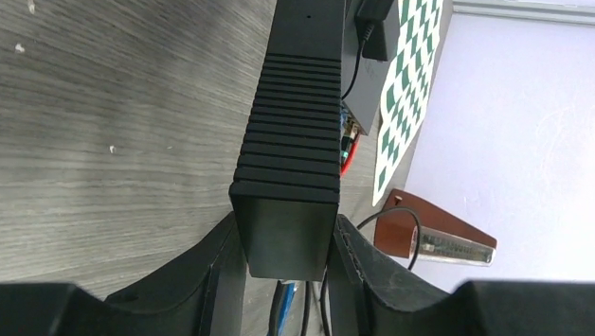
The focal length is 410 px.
Prompt: Which is farther away in this picture, the spot at (89, 23) or the spot at (496, 262)?
Response: The spot at (496, 262).

Prompt: How far away does the spot at (433, 115) sit from the point where this was shot?
Response: Approx. 92.7 centimeters.

Prompt: Find the distance between the spot at (54, 325) and the camera.
Response: Approx. 3.1 centimeters.

